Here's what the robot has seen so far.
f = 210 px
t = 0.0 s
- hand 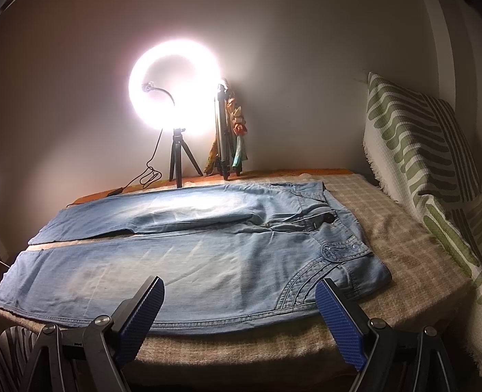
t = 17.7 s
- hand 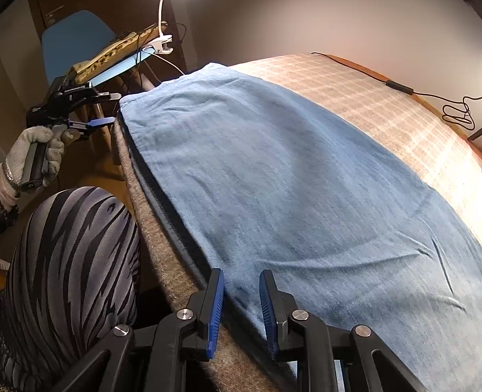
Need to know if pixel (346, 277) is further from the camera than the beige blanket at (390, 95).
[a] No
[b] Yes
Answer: a
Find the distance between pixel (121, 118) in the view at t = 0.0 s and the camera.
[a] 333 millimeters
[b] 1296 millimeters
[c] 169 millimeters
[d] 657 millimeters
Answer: d
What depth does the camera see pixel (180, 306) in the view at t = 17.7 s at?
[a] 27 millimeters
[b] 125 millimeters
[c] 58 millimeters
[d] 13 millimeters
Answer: b
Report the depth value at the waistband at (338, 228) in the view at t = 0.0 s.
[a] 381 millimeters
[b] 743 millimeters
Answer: a
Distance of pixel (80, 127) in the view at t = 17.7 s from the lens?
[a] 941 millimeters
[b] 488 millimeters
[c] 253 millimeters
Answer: c
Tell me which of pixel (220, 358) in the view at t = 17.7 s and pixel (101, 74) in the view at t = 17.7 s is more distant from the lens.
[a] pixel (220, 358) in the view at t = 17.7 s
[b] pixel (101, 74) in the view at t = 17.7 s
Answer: b
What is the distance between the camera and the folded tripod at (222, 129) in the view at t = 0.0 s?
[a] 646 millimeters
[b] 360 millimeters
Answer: a
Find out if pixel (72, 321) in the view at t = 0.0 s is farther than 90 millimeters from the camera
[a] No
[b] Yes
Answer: b
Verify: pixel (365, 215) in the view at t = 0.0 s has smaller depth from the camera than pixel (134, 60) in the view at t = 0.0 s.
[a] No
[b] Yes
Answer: b
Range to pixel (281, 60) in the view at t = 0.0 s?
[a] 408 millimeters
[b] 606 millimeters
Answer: b
